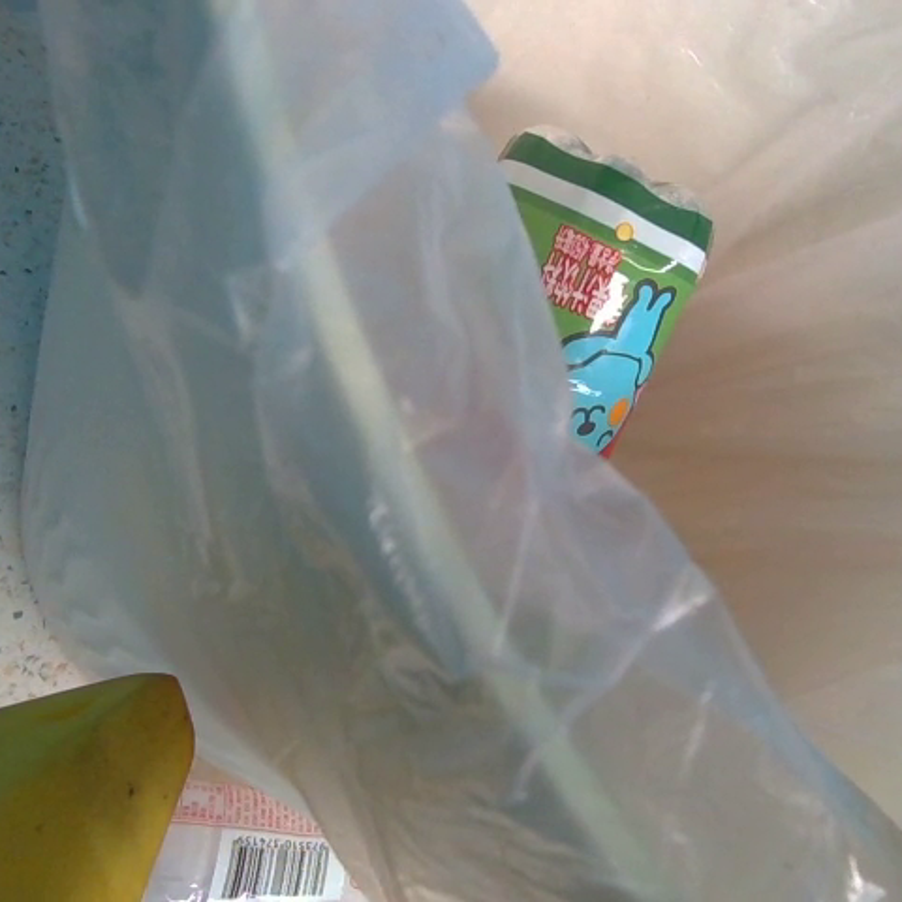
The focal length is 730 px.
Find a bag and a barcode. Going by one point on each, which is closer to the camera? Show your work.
Bag: at (316, 498), depth ≈ 7.8 cm
Barcode: at (265, 865), depth ≈ 24.9 cm
Comparison: 7.8 < 24.9
Closer to the camera: bag
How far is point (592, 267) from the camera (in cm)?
17.0
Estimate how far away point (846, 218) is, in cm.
25.1
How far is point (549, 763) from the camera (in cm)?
6.6
